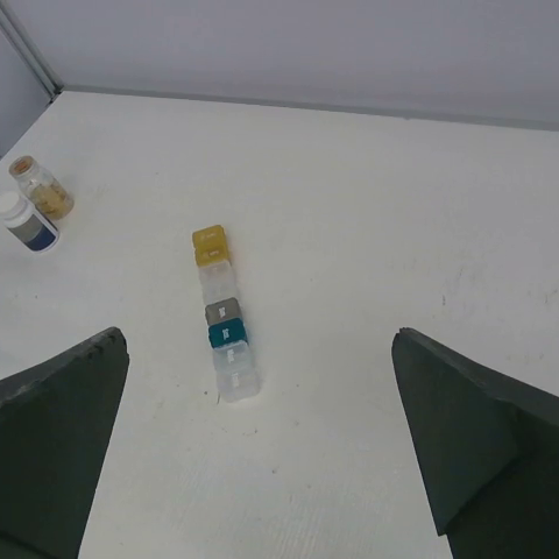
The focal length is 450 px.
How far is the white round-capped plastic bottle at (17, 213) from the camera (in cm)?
60.2
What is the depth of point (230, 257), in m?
0.58
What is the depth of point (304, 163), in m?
0.65
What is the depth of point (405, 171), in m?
0.59
